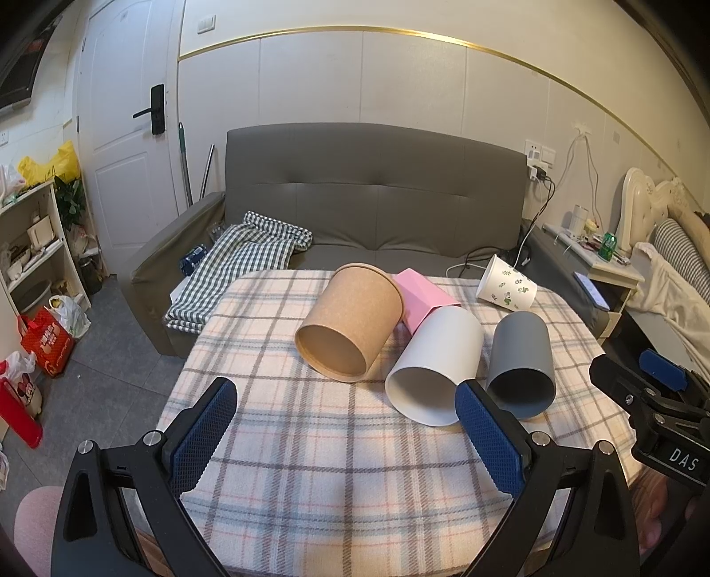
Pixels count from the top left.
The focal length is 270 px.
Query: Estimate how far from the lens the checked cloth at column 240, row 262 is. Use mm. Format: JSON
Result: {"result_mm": 738}
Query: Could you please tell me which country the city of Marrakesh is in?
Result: Morocco
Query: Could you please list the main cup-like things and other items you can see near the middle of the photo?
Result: There are brown, white and grey cylindrical containers, a pink container and a white cup with a leafy print.
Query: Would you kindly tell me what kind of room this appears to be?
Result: It looks like a lived-in room at home, with seating, a door and part of a bed in view.
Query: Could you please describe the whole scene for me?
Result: Several open containers lie on their sides on a table with a plaid cover, in front of a grey sofa. Black gripper jaws with blue pads reach in from the bottom of the view. A white door and a cluttered shelf are on the left, and a small side table and a bed are on the right.
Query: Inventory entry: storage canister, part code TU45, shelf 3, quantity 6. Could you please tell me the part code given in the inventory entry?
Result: TU45
